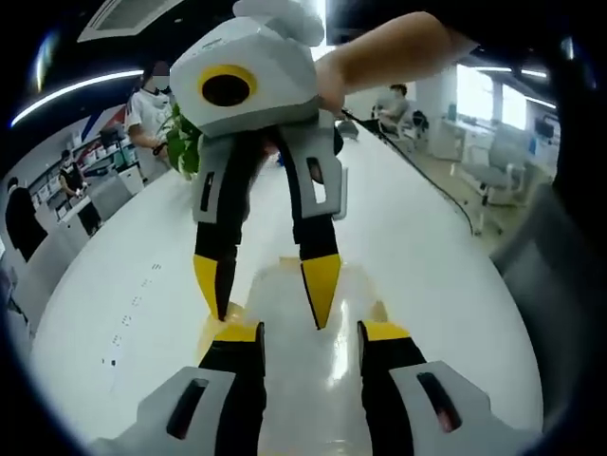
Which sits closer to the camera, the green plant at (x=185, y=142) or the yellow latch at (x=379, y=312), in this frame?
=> The yellow latch
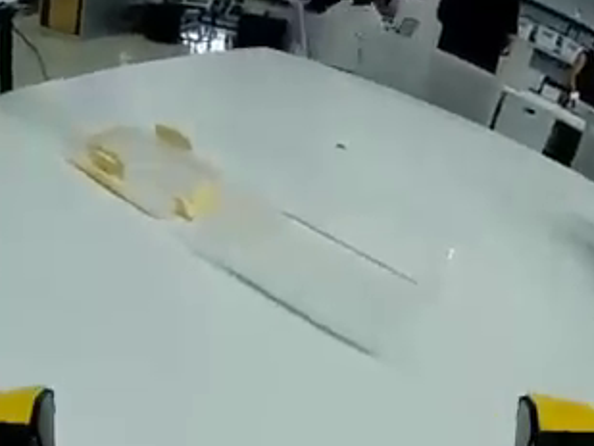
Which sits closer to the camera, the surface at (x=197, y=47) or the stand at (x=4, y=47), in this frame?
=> The stand at (x=4, y=47)
